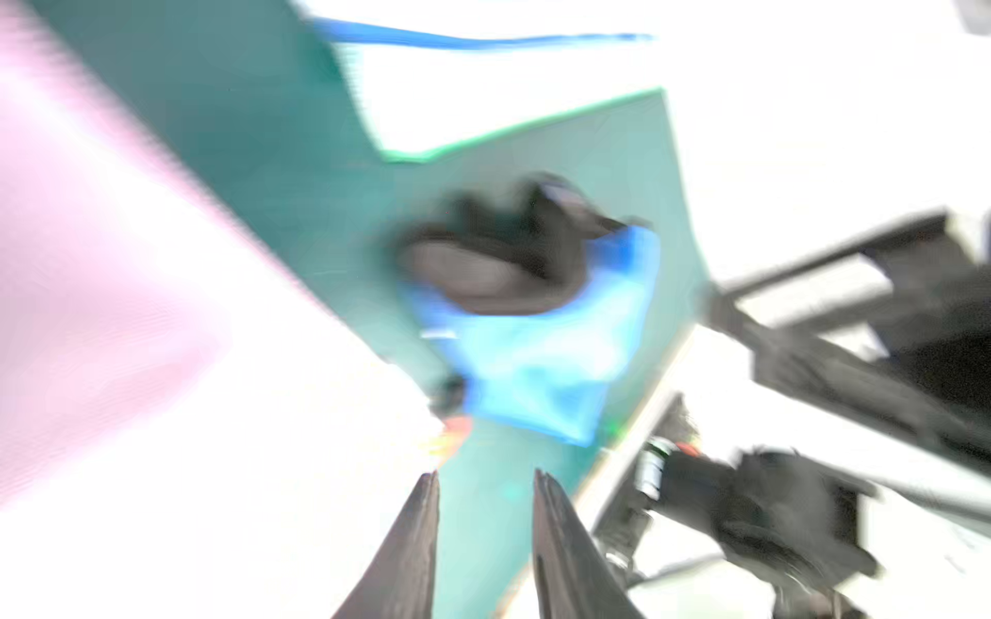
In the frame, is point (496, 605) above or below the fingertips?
below
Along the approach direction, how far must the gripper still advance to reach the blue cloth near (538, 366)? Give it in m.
roughly 0.102 m
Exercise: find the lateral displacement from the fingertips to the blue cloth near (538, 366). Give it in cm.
right: 2.7 cm
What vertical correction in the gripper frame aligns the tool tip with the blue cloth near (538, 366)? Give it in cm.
down: 3.4 cm
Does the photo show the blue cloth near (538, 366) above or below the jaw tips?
above
